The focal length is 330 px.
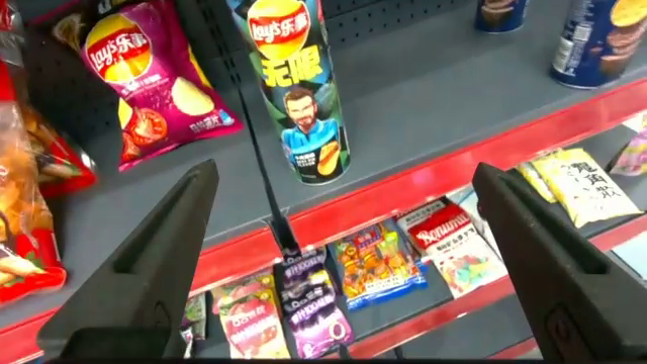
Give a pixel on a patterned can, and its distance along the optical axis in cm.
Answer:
[301,91], 25.9 cm

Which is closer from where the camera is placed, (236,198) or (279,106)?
(279,106)

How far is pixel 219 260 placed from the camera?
0.314 metres

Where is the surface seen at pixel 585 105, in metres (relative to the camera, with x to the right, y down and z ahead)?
(0.273, -0.088, 0.345)

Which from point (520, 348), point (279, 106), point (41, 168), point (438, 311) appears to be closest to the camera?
point (279, 106)

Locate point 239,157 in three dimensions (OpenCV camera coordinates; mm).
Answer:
(-103, -38, 395)

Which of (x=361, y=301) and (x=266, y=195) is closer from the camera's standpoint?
(x=266, y=195)

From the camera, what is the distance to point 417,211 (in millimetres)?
750

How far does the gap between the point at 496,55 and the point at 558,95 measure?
4.37 inches

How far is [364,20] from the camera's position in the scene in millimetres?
520

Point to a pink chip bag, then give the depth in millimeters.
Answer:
(142, 86), 377 millimeters

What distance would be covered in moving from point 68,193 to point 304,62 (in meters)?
0.376

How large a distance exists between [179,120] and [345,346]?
18.96 inches

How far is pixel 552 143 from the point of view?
0.351m

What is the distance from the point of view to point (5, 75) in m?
0.370

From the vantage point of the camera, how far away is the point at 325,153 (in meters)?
0.308

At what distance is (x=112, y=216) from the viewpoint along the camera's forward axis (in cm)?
37.3

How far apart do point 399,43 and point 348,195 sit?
30.6cm

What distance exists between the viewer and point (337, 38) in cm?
52.3
